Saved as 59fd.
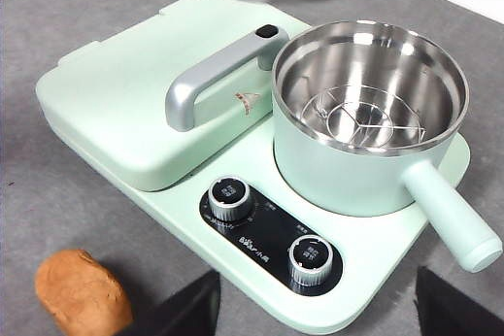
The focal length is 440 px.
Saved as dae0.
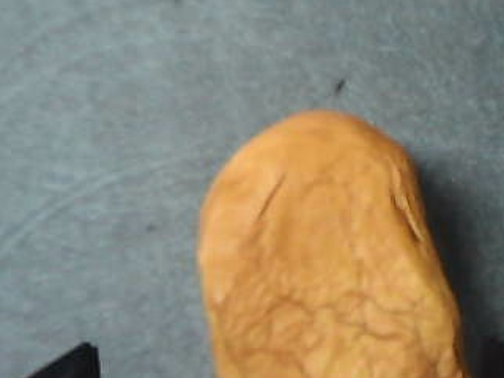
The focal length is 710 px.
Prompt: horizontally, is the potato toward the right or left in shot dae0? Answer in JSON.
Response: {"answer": "right"}

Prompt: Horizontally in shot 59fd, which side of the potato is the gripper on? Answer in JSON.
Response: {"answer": "right"}

